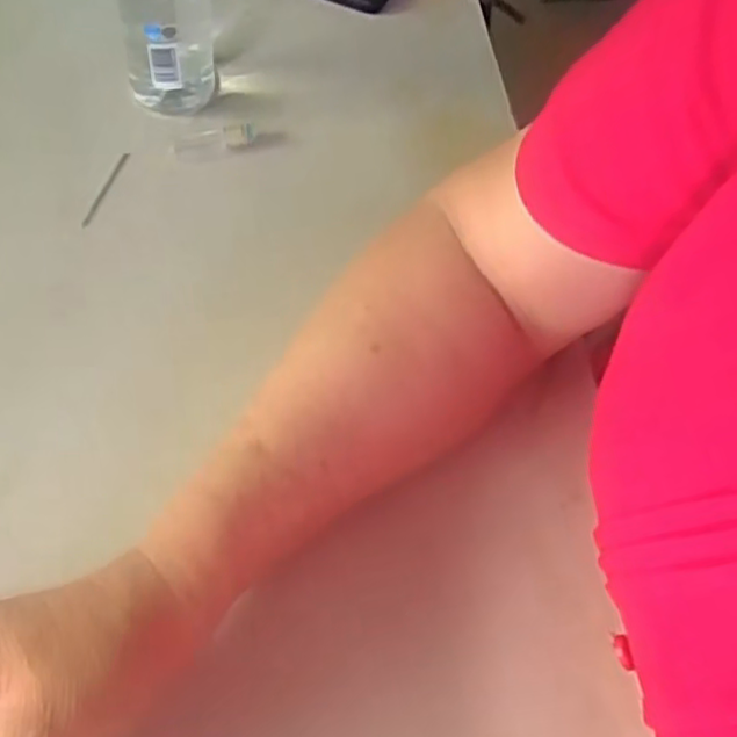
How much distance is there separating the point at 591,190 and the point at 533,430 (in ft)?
0.510

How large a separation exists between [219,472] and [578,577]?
0.600 ft

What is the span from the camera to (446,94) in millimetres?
527

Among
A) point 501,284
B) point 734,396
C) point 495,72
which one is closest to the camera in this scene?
point 734,396

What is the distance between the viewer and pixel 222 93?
51.1 cm

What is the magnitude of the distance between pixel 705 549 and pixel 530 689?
139mm

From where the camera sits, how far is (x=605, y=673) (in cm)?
36.0

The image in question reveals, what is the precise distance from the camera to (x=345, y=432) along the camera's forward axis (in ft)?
1.061

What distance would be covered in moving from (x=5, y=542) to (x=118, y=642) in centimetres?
13.3

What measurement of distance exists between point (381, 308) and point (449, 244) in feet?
0.160

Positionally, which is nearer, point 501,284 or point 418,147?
point 501,284

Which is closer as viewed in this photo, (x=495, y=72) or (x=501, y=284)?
(x=501, y=284)

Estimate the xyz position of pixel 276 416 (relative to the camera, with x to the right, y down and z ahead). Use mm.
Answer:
(-39, 19, 317)

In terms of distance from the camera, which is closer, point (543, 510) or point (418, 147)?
point (543, 510)

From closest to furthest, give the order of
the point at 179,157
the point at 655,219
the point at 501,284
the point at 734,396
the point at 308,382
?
the point at 734,396 → the point at 655,219 → the point at 308,382 → the point at 501,284 → the point at 179,157

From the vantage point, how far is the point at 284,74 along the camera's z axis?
52.5cm

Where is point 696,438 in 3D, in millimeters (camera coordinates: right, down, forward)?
(97, 21, 253)

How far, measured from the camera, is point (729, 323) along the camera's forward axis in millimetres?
250

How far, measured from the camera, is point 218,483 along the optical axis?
29.8 centimetres

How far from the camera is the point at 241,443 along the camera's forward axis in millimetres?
311

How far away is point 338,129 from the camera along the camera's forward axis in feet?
1.645

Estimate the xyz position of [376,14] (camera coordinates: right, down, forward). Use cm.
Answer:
(0.4, -25.9, 56.4)

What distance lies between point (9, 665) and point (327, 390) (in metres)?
0.157
